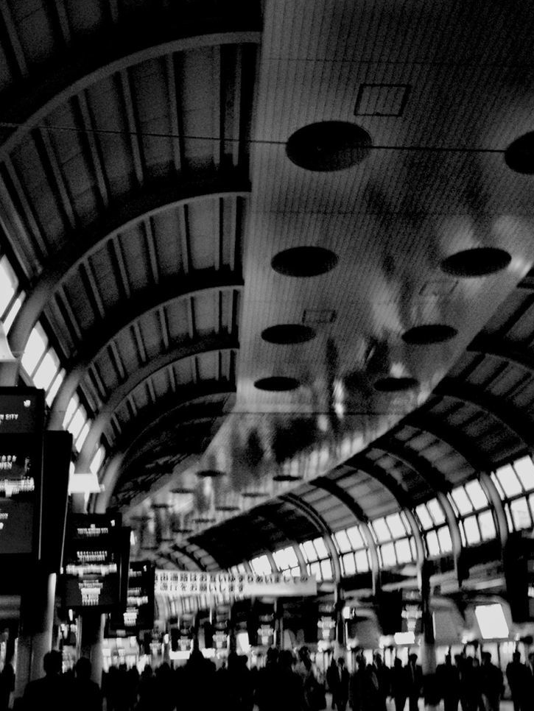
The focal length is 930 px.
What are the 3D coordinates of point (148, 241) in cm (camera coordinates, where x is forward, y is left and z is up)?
(2024, 257, 246)

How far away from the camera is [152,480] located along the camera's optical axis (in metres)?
50.9

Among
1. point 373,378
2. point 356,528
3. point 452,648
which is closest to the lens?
point 373,378

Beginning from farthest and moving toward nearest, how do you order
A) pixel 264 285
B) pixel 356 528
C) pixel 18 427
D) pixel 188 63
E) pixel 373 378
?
pixel 356 528
pixel 373 378
pixel 264 285
pixel 188 63
pixel 18 427

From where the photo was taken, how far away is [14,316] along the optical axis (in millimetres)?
17882

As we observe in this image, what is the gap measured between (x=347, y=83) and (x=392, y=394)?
653 inches

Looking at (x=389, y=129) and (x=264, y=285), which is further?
(x=264, y=285)

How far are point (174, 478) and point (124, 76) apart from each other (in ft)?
81.2

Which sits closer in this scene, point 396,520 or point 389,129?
point 389,129

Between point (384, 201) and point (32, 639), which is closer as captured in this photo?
point (384, 201)

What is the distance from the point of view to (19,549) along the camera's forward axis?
11.6 metres

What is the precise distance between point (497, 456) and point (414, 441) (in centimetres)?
453

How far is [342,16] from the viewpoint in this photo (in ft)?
37.1

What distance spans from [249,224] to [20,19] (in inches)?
231

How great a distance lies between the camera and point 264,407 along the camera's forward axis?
2843 cm

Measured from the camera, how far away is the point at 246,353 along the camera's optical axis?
2421 centimetres

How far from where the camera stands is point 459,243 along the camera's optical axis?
18.0 m

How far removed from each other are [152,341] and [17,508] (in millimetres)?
15187

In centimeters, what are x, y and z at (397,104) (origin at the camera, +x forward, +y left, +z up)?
(1321, -184, 355)

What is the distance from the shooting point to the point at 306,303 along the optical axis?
68.5 ft

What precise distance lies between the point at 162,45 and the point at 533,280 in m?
15.2

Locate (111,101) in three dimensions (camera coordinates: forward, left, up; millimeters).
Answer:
(14746, 2438, 3989)

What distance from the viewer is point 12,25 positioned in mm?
12111
